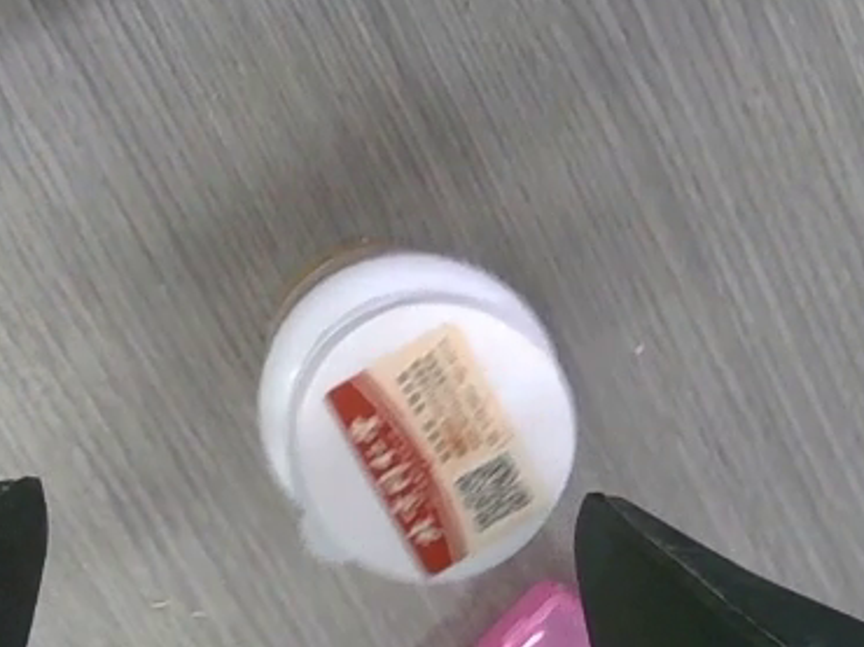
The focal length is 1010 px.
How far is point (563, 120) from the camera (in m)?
0.234
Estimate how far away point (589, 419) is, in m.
0.248
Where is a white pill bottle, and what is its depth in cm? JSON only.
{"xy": [414, 388], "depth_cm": 13.7}
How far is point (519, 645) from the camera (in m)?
0.236
